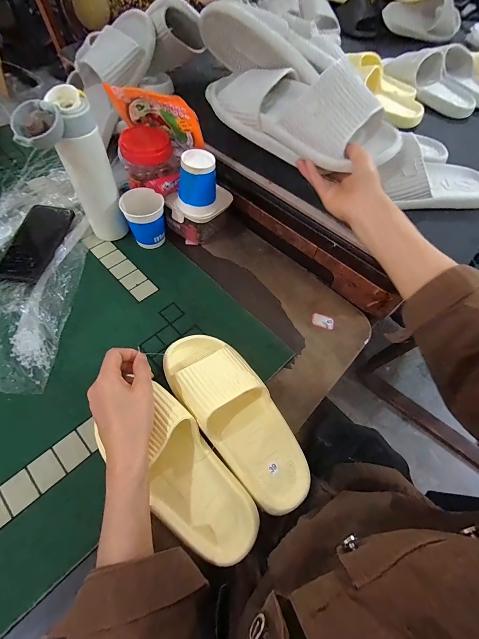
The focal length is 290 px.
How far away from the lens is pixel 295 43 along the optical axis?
46.6 cm

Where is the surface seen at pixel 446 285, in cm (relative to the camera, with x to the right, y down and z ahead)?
(22.4, -3.7, 31.4)

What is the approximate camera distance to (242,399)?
379 mm

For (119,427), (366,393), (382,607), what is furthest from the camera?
(366,393)

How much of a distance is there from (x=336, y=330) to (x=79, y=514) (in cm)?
42.9

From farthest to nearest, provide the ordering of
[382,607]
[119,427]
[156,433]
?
[156,433], [119,427], [382,607]

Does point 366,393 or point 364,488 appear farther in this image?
point 366,393

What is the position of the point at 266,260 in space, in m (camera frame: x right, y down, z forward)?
(0.050, -0.110, 0.544)

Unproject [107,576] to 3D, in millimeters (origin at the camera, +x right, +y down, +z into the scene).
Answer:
(-108, 210, 238)

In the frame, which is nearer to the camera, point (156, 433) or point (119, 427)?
point (119, 427)

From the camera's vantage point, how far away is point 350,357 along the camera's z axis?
1.516 ft

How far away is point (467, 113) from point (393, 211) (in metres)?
0.571

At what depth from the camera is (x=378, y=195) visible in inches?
13.96

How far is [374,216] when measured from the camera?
0.355 metres

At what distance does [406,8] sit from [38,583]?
1487 millimetres

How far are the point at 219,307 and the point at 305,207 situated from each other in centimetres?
22.0

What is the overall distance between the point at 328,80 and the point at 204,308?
370 millimetres

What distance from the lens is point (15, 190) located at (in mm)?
586

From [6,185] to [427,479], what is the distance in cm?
146.0

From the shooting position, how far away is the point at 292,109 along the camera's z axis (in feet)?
1.364

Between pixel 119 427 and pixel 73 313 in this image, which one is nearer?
pixel 119 427

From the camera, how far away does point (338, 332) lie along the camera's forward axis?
0.483 meters

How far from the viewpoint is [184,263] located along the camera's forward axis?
20.72 inches
